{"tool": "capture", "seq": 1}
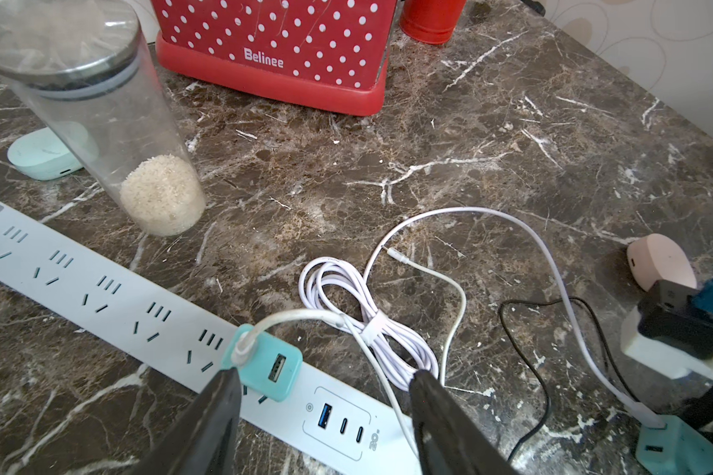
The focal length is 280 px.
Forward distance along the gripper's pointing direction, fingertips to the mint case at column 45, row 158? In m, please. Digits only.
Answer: 0.185
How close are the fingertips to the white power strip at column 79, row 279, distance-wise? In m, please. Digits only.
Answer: 0.203
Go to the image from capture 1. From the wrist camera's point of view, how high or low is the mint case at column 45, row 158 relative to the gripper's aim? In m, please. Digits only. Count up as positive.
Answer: 0.026
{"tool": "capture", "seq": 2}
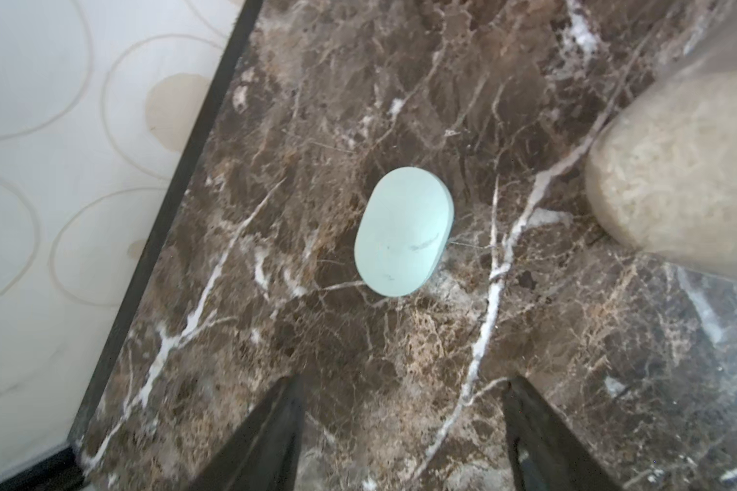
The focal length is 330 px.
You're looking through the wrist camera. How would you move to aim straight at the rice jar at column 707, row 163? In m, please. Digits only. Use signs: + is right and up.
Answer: 0.100, 0.052
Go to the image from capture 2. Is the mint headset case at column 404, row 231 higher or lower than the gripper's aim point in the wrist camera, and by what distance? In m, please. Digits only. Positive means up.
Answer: 0.010
